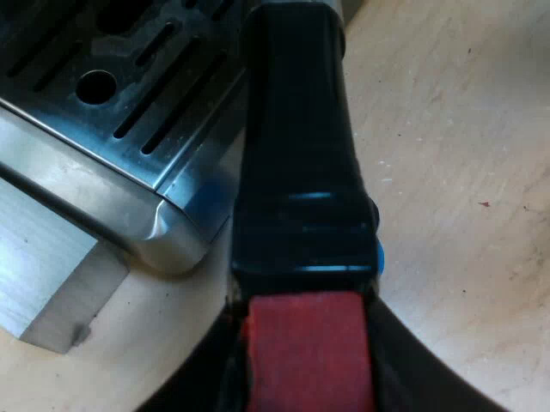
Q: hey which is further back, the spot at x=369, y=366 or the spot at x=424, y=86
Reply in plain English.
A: the spot at x=424, y=86
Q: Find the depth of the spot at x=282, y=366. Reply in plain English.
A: 8.2 cm, roughly.
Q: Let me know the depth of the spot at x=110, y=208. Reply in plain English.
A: The camera is 23.2 cm from the spot at x=110, y=208.
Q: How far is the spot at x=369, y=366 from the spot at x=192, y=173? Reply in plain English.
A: Looks like 16.6 cm.
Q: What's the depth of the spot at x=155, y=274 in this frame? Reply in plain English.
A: Estimated at 27.7 cm.
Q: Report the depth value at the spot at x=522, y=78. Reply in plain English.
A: It's about 32.4 cm away.
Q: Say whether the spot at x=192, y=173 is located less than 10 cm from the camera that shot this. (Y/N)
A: N
